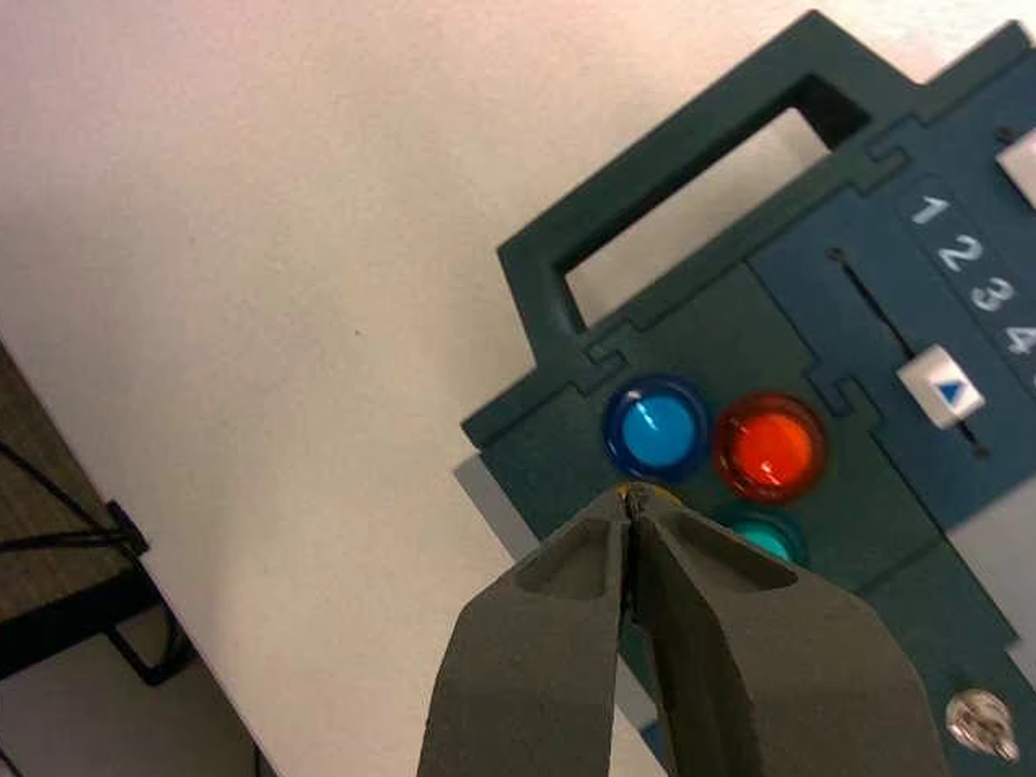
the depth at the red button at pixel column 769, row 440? Roughly 193 millimetres
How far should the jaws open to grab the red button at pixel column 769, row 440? Roughly 30 millimetres
